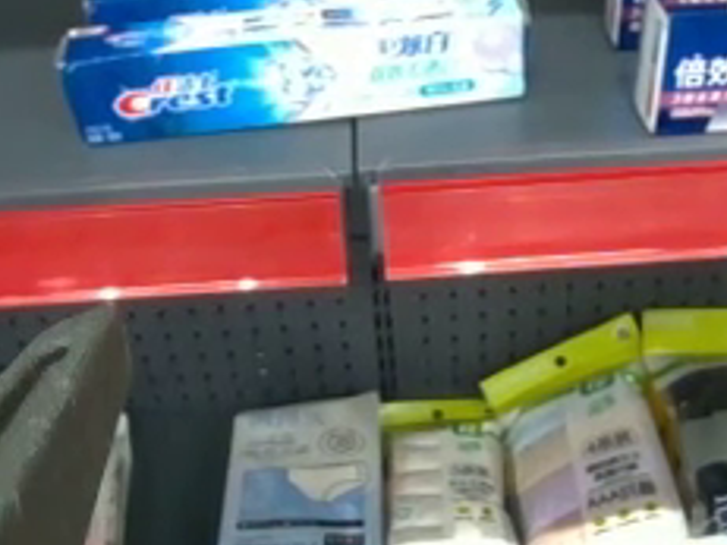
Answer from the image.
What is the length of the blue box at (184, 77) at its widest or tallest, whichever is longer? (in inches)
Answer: 7.7 inches
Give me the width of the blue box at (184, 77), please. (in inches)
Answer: 1.8 inches
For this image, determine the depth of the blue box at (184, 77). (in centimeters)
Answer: 44.0 centimeters
